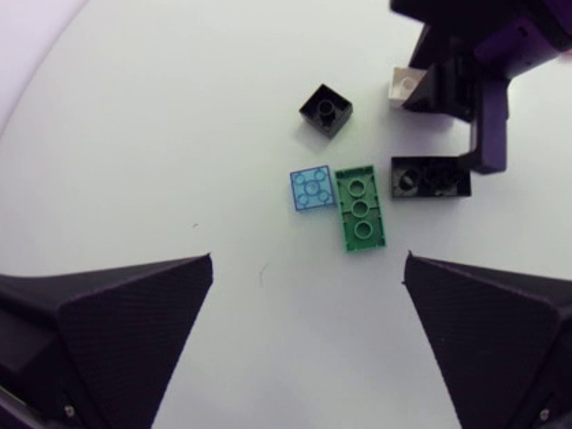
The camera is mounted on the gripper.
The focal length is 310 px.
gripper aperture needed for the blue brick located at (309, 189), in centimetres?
approx. 3.1 cm
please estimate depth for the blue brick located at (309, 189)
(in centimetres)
approx. 24.1 cm
